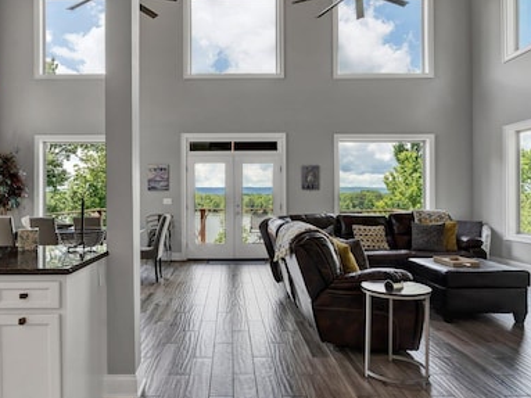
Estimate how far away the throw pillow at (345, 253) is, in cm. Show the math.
Edge pixels: (338, 238), (352, 273)
True span ≈ 33.3 cm
Span in the image = √((352 − 338)² + (273 − 238)²) = 38 px
Focal length ≈ 430 px
Distance = focal length × true span / span in the image = 430 × 33.3 / 38 = 376.8 cm
